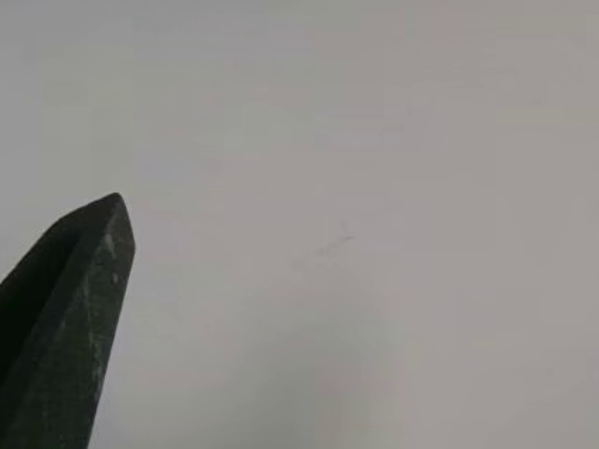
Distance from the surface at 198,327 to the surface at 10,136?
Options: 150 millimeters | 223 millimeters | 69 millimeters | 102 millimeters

102 millimeters

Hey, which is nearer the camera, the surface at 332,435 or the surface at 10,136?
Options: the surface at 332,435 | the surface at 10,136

the surface at 332,435

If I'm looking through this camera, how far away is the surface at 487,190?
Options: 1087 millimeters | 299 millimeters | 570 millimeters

299 millimeters

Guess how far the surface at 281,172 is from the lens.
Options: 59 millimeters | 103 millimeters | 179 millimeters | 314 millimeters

314 millimeters

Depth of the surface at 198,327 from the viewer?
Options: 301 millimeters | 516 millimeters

301 millimeters

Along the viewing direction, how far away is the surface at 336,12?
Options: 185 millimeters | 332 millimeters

332 millimeters

